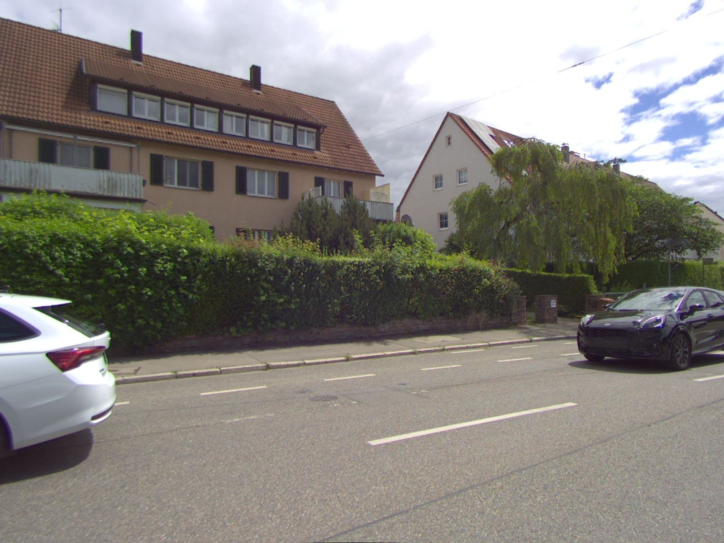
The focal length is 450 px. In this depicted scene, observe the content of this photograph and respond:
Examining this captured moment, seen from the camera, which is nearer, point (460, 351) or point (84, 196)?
point (460, 351)

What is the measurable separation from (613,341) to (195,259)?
8.62 meters

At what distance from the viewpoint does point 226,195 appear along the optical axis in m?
20.8

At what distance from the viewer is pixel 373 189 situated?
2260cm

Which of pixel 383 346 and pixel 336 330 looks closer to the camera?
pixel 383 346

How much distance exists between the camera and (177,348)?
31.3 ft

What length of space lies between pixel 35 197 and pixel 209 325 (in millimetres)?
8054

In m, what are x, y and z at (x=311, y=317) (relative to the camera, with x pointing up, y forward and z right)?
(-1.10, 11.12, -1.28)

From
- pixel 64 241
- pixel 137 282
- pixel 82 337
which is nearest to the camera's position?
pixel 82 337

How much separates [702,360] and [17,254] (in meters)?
12.9

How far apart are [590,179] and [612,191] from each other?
0.88 m

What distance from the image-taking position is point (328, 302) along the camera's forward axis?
11.4 m

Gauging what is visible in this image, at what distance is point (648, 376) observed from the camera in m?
7.14

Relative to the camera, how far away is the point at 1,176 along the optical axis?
561 inches

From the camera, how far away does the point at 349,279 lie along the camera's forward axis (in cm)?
1165

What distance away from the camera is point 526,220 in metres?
15.8

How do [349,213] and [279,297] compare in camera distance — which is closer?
[279,297]

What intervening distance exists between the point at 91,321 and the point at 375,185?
2085cm

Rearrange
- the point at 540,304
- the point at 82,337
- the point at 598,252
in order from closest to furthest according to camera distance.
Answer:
the point at 82,337, the point at 540,304, the point at 598,252

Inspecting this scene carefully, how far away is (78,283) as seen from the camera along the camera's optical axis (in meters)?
8.30

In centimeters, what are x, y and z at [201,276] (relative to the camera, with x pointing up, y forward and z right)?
(-11, 964, -350)

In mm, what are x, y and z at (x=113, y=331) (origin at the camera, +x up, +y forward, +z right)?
(-517, 3938, -2212)

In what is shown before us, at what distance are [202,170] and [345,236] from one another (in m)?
8.25
